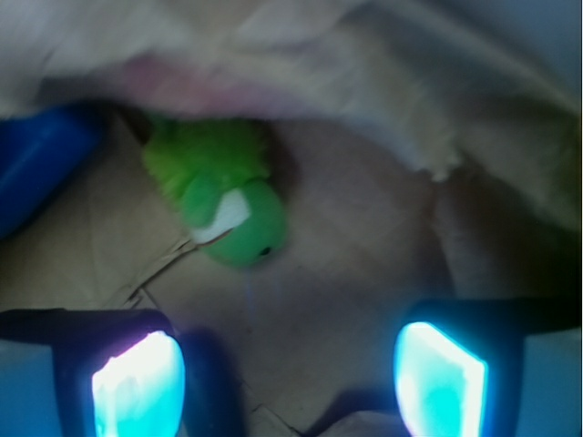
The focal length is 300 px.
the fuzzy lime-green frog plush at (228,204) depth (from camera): 4 inches
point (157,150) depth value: 4 inches
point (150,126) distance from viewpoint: 5 inches
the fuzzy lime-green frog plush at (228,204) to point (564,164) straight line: 5 inches
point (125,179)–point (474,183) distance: 6 inches
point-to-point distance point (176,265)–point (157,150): 2 inches
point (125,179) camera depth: 5 inches
